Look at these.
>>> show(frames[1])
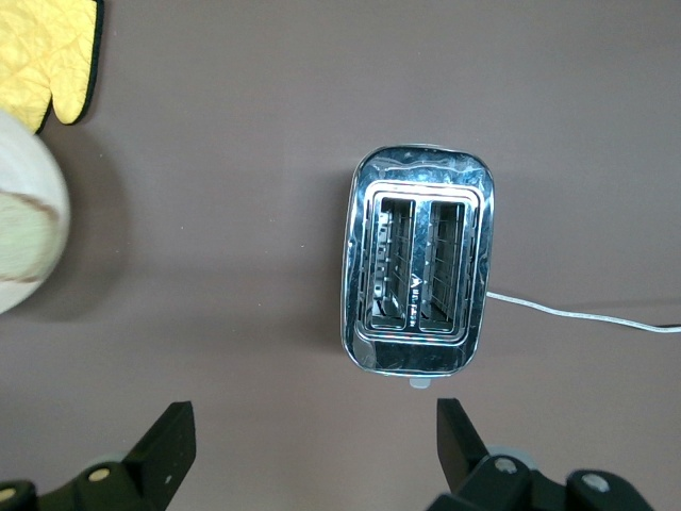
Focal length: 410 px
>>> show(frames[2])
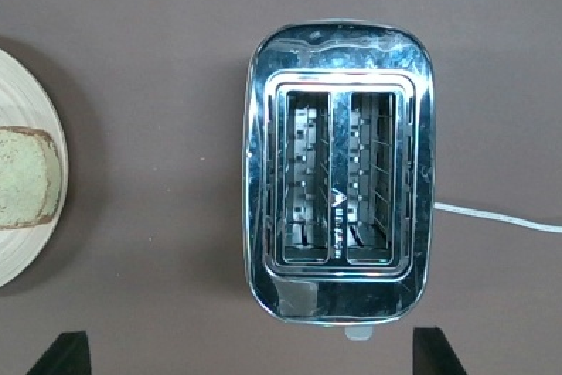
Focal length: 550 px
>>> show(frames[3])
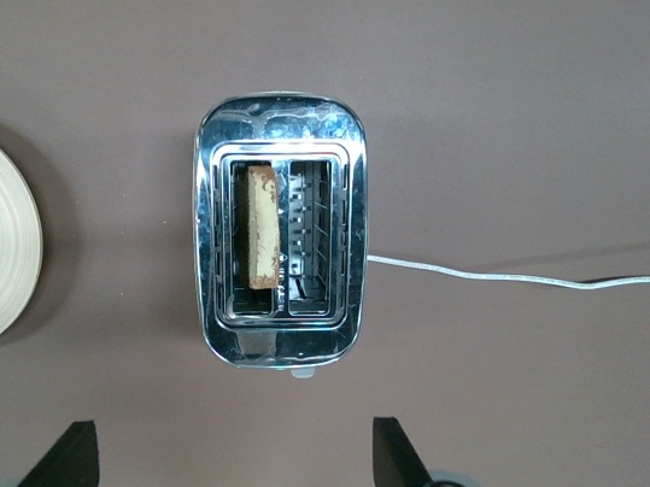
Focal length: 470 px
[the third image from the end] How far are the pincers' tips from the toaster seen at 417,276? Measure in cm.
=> The fingertips are 29.0 cm from the toaster seen at 417,276.
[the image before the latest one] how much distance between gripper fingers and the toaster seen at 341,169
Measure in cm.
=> Around 28.4 cm, I'd say.
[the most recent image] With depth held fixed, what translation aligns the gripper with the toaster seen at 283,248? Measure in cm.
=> The offset is 2.9 cm to the right and 3.7 cm up.
